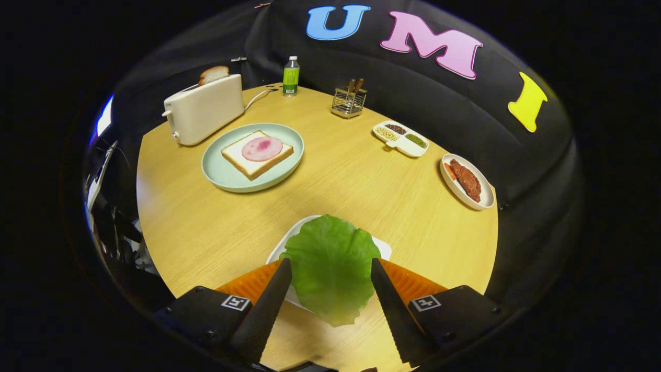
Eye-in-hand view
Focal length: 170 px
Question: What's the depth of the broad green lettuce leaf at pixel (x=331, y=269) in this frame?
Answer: Roughly 14.0 centimetres

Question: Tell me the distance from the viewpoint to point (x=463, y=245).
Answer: Roughly 23.3 centimetres

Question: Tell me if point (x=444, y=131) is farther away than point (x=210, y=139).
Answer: Yes

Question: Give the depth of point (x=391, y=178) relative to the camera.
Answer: Roughly 33.0 centimetres

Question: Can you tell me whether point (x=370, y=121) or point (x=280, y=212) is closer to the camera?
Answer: Point (x=280, y=212)

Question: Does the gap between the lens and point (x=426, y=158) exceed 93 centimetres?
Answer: No

